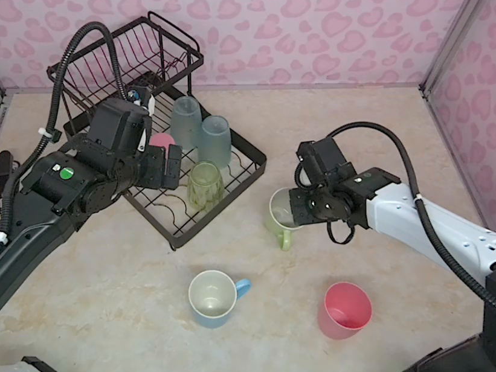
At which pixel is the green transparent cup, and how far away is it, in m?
(206, 185), 0.917 m
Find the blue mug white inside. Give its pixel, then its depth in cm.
(212, 295), 86.0 cm
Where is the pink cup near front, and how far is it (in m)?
(345, 310), 0.848 m
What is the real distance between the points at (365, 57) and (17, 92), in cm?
94.8
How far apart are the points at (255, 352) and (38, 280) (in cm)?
43.9
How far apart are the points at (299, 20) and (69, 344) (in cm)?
86.7
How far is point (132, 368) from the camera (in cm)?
80.2
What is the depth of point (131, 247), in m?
0.94
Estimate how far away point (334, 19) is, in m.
1.11
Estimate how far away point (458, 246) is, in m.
0.50
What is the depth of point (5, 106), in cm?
122.2
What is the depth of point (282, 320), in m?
0.85
